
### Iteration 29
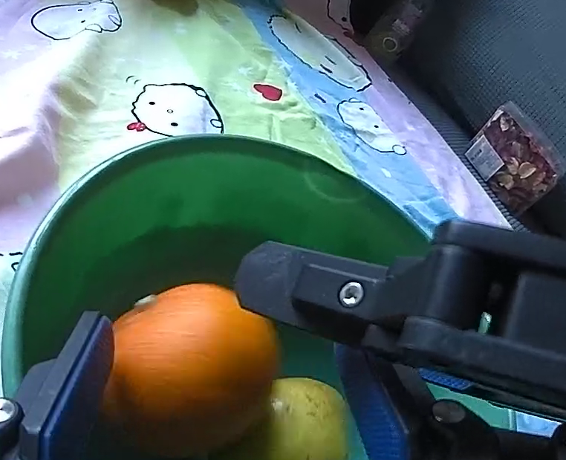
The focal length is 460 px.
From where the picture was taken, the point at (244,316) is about 13.8 cm away.
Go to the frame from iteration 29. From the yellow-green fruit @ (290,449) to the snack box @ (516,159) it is 51.9 cm.

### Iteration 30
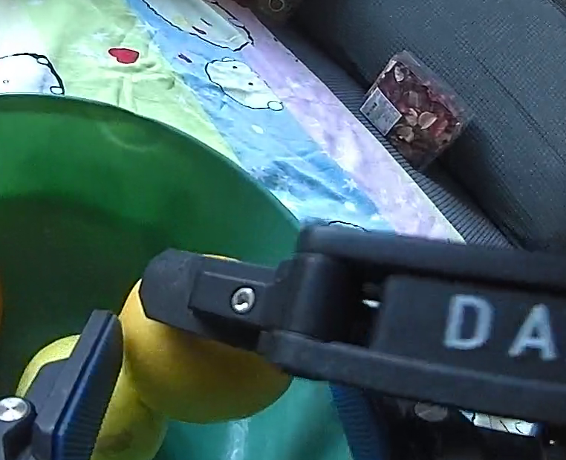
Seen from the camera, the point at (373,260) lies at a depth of 5.5 cm.
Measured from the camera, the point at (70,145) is 18.3 cm away.
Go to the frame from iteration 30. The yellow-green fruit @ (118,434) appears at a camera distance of 12.0 cm.
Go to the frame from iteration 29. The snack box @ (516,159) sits 53.3 cm from the camera.
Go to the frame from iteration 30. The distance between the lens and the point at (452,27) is 56.7 cm.
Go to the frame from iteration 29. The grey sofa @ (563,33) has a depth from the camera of 57.4 cm.
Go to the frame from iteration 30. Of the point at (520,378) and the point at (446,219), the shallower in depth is the point at (520,378).
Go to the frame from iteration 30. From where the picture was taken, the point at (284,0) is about 60.9 cm away.
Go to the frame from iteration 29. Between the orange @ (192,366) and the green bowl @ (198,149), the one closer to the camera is the orange.
